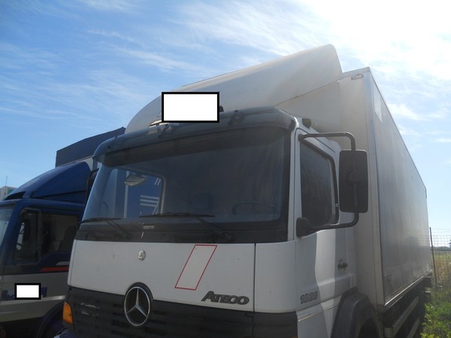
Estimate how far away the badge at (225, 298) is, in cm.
218.0
